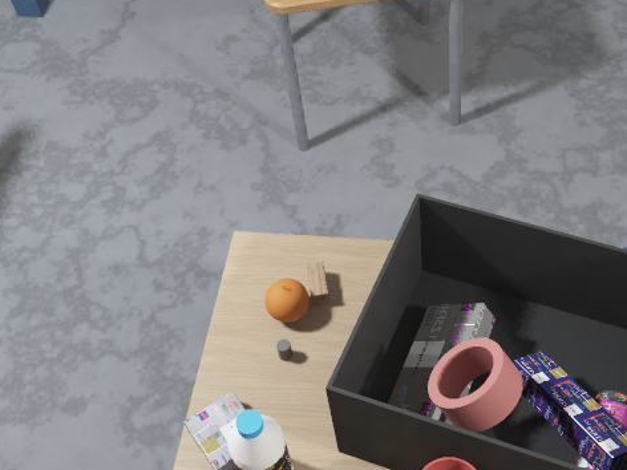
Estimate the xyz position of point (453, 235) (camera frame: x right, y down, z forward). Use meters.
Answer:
(0.187, 0.001, 1.298)

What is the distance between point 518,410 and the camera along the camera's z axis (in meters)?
1.249

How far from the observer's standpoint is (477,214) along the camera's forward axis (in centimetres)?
124.0

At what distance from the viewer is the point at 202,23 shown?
8.961 ft

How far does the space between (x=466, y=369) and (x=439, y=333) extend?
99 mm

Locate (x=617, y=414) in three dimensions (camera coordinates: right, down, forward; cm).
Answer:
(36.6, 21.8, 115.9)

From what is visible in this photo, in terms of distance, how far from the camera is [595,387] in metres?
1.256

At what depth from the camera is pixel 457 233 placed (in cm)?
128.9

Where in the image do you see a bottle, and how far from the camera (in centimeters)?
(262, 453), 113.1 centimeters

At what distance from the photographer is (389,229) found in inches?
88.15

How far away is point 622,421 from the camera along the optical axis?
1154 millimetres

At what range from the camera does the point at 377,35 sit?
263.4cm
